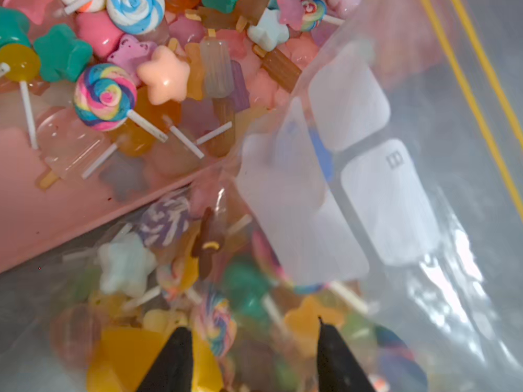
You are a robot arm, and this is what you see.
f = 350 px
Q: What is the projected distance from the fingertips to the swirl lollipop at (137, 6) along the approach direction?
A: 0.110 m
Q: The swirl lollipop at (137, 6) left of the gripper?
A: Yes
